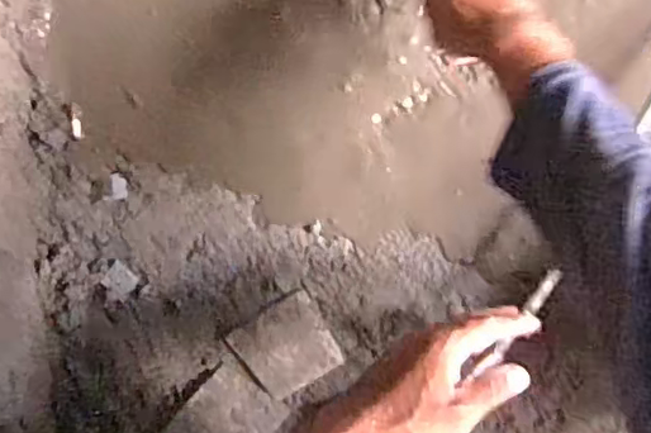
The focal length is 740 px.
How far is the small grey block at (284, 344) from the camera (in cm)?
69.2
